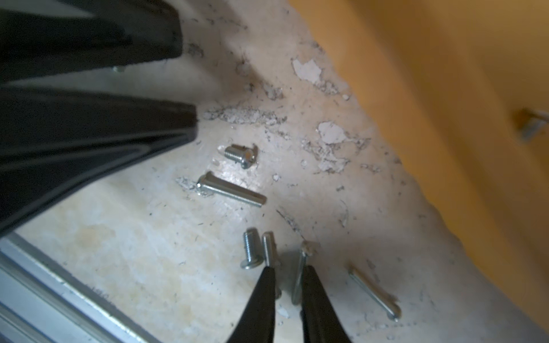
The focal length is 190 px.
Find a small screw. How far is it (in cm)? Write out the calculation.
Position in the image: (241, 154)
Opposite edges: (229, 146), (253, 162)
Apparent span = √((253 - 229)² + (162 - 146)²) = 29 px
Actual span ≈ 1.4 cm
Depth = focal length × actual span / apparent span = 190 × 1.4 / 29 = 9.2 cm
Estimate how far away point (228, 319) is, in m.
0.11
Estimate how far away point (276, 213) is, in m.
0.10
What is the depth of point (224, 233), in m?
0.10
